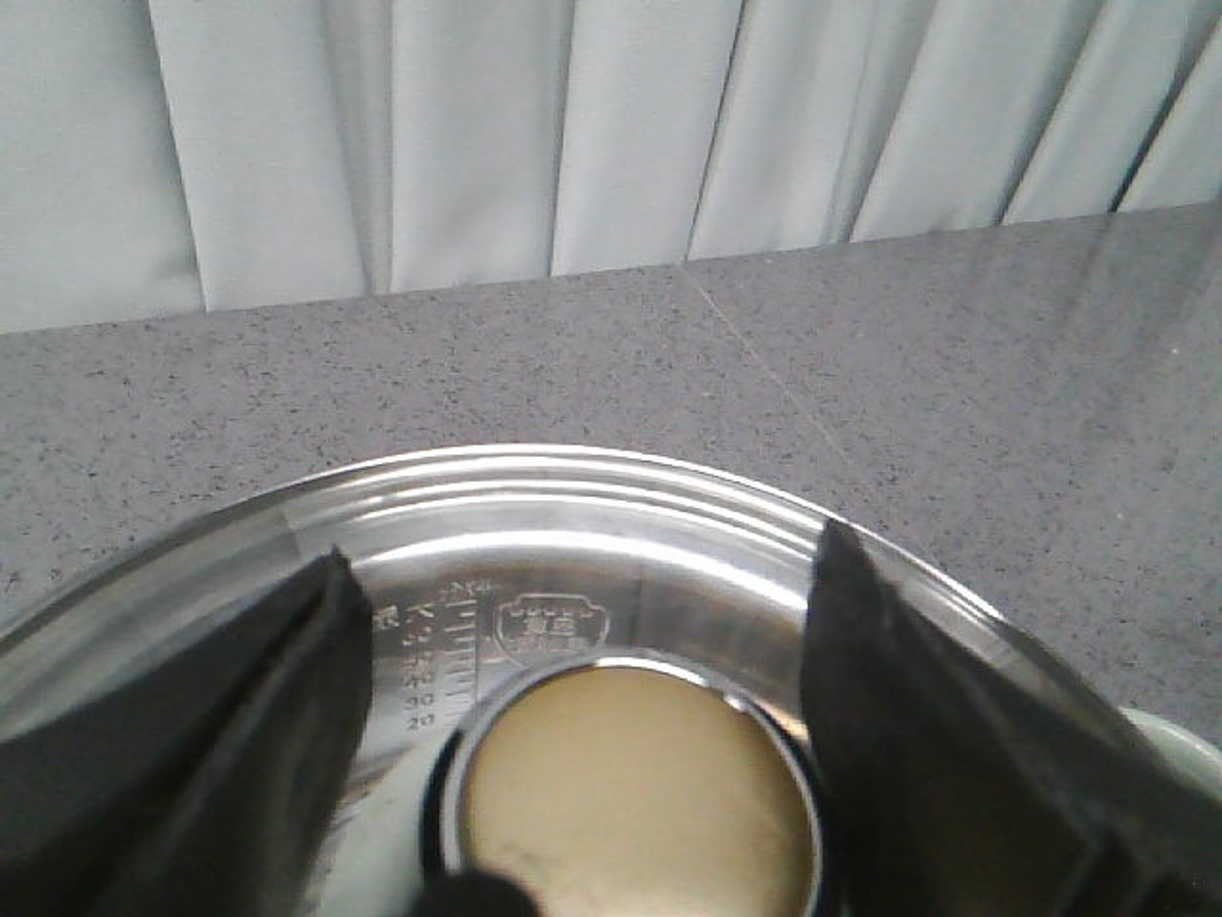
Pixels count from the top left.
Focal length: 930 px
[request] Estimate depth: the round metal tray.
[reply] About 21.6 cm from the camera.
